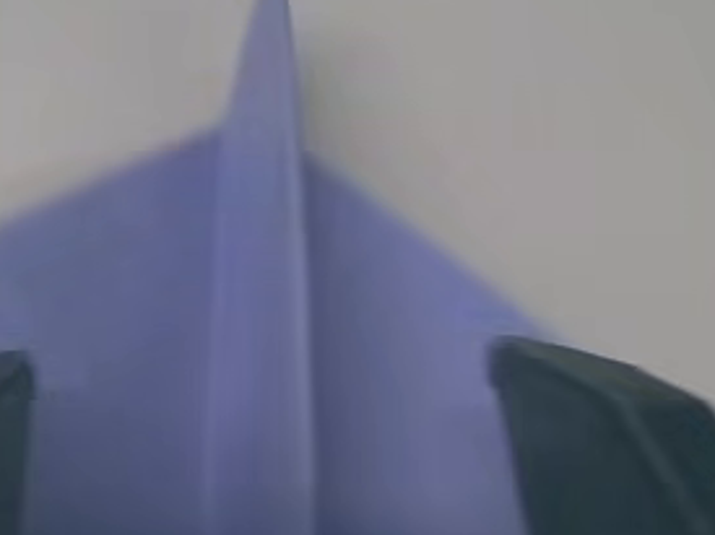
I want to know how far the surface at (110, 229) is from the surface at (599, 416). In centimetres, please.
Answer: The direct distance between the surface at (110, 229) and the surface at (599, 416) works out to 6.0 cm.
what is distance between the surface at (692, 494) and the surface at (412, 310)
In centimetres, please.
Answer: Between the surface at (692, 494) and the surface at (412, 310), the distance is 4.8 cm.
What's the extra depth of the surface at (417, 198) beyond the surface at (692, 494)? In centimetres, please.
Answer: The additional distance from the camera to the surface at (417, 198), beyond the surface at (692, 494), is 6.0 cm.
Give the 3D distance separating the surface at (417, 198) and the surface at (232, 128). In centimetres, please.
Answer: As the crow flies, the surface at (417, 198) to the surface at (232, 128) is 2.5 cm.
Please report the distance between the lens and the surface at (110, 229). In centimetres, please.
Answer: The surface at (110, 229) is at a depth of 11.5 cm.
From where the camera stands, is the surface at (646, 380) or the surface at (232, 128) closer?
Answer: Looking at the surface at (646, 380) and the surface at (232, 128), what sits nearer the lens is the surface at (646, 380).
